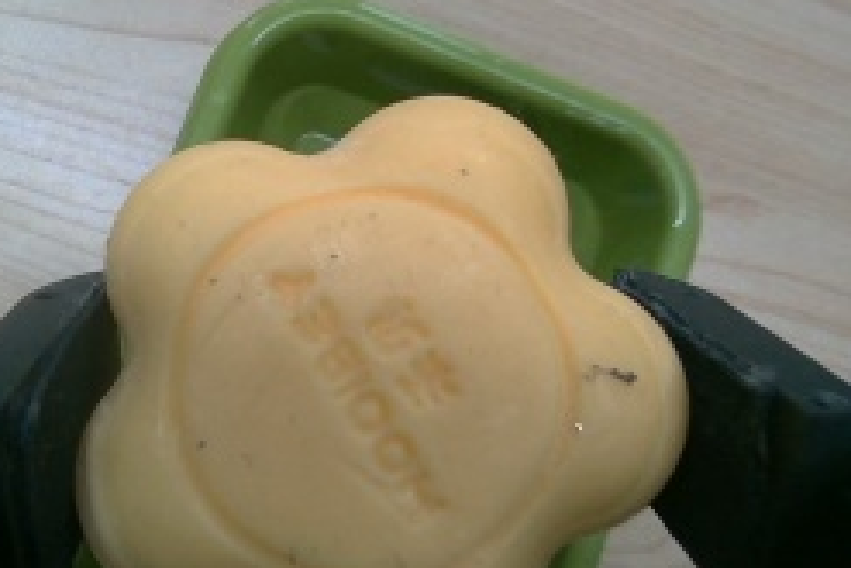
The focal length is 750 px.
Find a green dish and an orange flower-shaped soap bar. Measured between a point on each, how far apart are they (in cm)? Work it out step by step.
Green dish: pixel (329, 56), depth ≈ 13.7 cm
Orange flower-shaped soap bar: pixel (394, 411), depth ≈ 6.6 cm
Gap in the image plane ≈ 5.5 cm
Depth gap = 13.7 - 6.6 = 7.1 cm
Straight-line distance = √(gap in the image plane² + depth gap²) = √(5.5² + 7.1²) = 9.0 cm
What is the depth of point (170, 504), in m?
0.07
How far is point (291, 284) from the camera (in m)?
0.07
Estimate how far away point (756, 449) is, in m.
0.07
